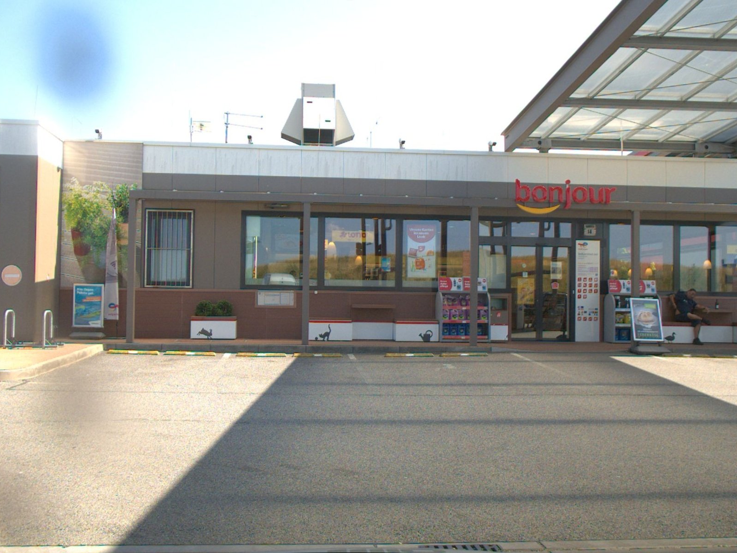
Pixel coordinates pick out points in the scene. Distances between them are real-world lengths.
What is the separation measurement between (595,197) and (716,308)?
435 cm

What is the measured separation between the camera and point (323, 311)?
17.5m

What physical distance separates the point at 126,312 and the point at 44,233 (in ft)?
8.40

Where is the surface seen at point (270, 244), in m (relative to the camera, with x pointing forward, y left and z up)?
(21.60, 2.85, 0.88)

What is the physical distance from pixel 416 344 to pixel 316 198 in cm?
371

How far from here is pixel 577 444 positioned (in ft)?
24.0

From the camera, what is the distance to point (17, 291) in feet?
49.5

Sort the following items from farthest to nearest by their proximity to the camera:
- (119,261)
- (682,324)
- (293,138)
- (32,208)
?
1. (293,138)
2. (682,324)
3. (119,261)
4. (32,208)

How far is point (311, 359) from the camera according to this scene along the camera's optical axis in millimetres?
14472

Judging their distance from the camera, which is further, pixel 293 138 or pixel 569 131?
pixel 293 138

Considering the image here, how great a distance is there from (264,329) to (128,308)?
124 inches

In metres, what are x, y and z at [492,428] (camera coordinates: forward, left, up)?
(8.10, -1.34, -1.56)

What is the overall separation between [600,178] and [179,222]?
10919 millimetres

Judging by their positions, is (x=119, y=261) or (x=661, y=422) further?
(x=119, y=261)

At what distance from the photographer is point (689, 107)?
51.5ft

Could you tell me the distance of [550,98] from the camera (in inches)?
611

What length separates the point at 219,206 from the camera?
17.3 metres

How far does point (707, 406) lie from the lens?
977 centimetres

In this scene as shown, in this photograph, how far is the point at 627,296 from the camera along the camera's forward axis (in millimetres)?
18035

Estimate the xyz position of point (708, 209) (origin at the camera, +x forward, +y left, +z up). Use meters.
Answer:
(16.92, -7.62, 1.44)

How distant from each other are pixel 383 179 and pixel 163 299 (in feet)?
19.0

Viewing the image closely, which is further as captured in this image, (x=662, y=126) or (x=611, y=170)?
(x=611, y=170)

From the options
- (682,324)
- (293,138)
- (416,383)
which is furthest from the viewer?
(293,138)
